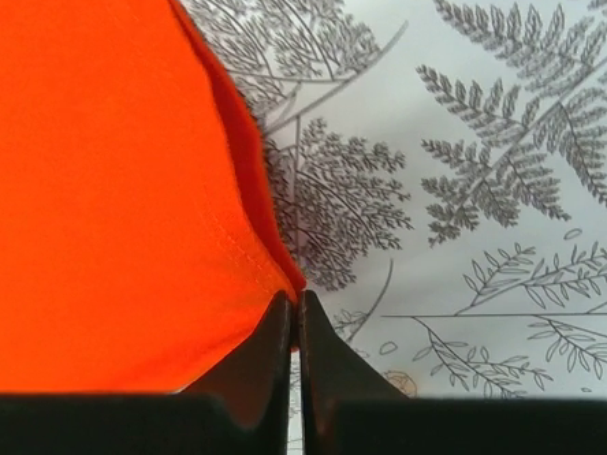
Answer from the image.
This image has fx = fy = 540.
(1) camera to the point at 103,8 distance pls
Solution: 0.159 m
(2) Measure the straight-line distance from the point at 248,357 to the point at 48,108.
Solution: 0.125 m
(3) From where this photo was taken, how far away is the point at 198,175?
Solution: 0.175 m
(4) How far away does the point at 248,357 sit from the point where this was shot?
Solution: 0.096 m
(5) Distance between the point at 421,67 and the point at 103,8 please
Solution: 0.095 m
